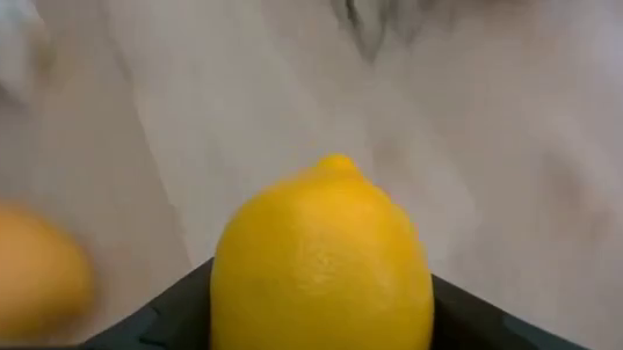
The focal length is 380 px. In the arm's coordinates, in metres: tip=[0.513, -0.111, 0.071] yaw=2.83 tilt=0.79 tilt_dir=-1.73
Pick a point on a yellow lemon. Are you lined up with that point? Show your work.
Yellow lemon: at (320, 291)
Spot straight below the gripper: (318, 274)
Error right in the picture ≈ 0.002 m
Error up in the picture ≈ -0.014 m
Picture right, in the arm's axes = (cos(yaw), sin(yaw)) = (cos(2.83), sin(2.83)) = (-0.952, 0.307)
Picture up, in the arm's axes = (-sin(yaw), cos(yaw)) = (-0.307, -0.952)
Move = error right * picture right + error up * picture up = 0.002 * (-0.952, 0.307) + (-0.014) * (-0.307, -0.952) = (0.002, 0.014) m
New position = tip + move = (0.513, -0.111) + (0.002, 0.014) = (0.515, -0.097) m
Distance to move = sqrt(0.002^2 + 0.014^2) = 0.014 m
Lined up (within 0.02 m)? 0.014 < 0.02, so yes
